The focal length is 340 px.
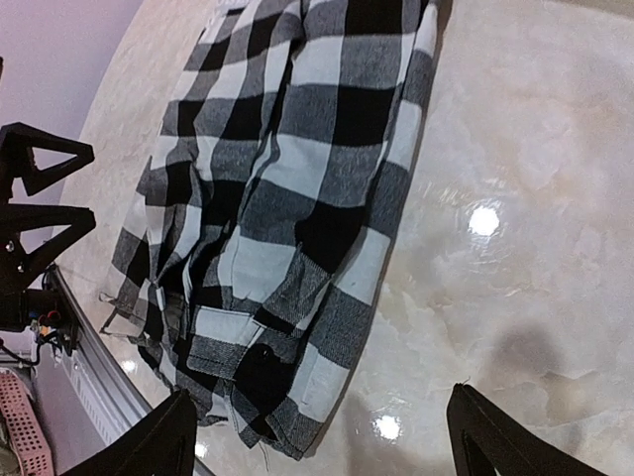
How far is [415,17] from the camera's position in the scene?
181 mm

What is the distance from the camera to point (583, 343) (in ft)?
0.414

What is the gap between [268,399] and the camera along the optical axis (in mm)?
188

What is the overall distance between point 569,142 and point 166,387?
1.113 ft

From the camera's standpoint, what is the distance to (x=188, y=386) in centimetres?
23.3

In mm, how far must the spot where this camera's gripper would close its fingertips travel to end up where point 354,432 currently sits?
111

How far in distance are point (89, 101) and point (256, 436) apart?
0.694 m

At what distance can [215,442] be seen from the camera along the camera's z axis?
0.769ft

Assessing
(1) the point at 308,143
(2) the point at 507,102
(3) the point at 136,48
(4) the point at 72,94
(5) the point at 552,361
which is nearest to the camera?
(5) the point at 552,361

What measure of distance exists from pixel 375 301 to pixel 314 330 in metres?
0.038

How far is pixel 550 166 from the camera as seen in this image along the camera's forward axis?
0.486ft

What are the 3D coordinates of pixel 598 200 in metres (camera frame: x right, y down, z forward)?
(0.144, -0.018, 0.132)

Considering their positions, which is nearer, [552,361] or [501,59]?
[552,361]

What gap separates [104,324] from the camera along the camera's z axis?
1.142ft

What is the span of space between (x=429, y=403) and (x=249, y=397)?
11.1 cm

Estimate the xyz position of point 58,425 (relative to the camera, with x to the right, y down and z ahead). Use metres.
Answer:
(-0.501, 0.365, 0.445)

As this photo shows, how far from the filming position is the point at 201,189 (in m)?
0.247

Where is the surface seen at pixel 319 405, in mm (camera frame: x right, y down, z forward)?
(0, 96, 177)

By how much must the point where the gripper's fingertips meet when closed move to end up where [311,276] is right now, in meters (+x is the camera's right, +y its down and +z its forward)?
(-0.005, -0.032, 0.084)

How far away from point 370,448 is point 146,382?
23.9 centimetres

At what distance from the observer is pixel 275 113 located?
0.737 feet

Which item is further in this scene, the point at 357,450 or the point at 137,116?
the point at 137,116

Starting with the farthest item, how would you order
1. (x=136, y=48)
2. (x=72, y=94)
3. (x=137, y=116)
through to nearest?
(x=72, y=94) > (x=136, y=48) > (x=137, y=116)

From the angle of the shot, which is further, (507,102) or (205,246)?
(205,246)

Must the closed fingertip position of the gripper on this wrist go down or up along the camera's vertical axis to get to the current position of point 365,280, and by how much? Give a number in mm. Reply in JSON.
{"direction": "up", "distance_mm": 30}

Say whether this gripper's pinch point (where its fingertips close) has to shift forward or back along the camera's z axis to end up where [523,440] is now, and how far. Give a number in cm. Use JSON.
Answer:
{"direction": "back", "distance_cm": 3.6}

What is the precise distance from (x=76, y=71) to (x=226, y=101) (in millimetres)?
538
